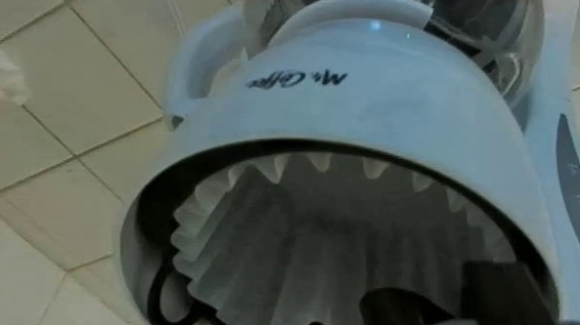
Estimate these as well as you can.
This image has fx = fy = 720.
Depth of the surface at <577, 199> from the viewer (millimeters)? 314
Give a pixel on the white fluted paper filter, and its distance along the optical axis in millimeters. <327, 257>, 296 millimetres
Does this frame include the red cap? nope
